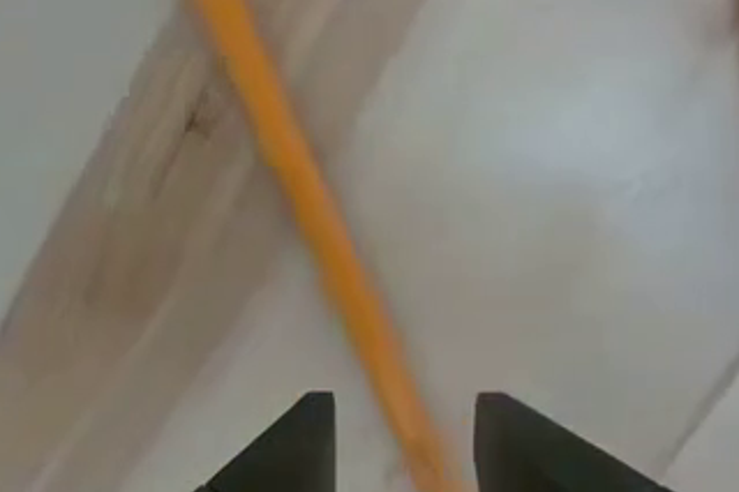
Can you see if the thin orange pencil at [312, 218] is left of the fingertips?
yep
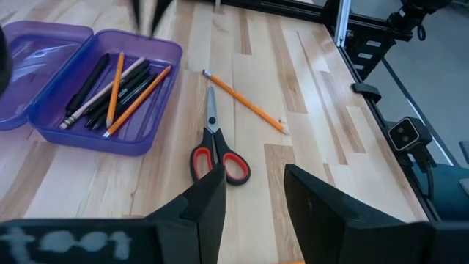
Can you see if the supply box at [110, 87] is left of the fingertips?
yep
